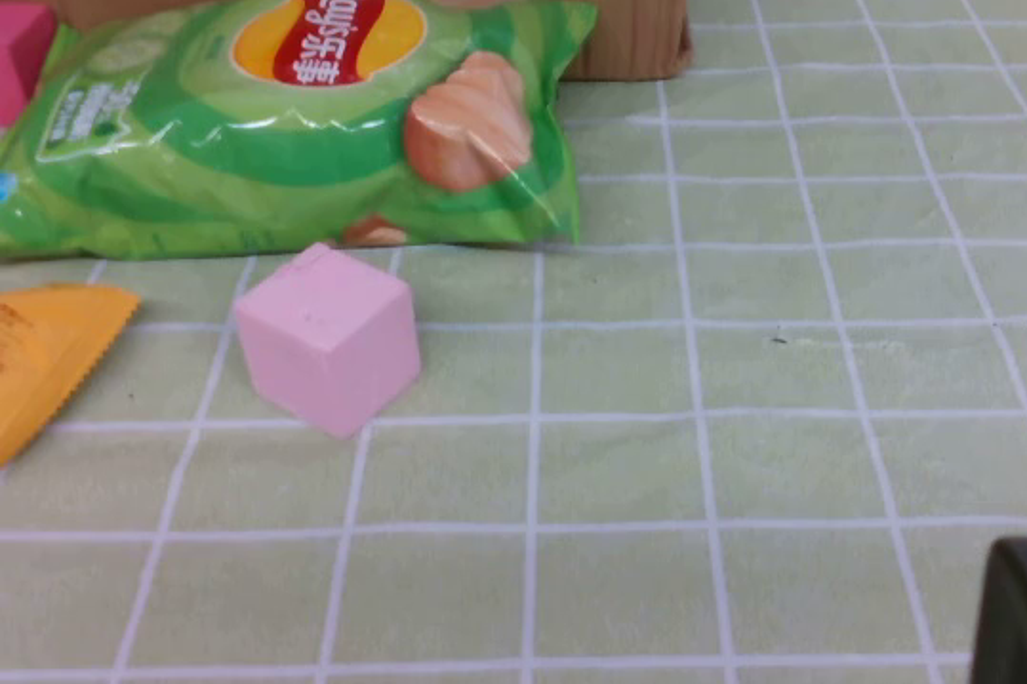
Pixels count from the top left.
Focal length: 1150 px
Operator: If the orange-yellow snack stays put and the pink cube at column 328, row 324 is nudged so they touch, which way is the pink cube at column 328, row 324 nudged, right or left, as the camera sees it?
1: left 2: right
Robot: 1: left
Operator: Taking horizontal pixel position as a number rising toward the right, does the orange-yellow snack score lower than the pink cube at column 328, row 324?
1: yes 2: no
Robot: 1: yes
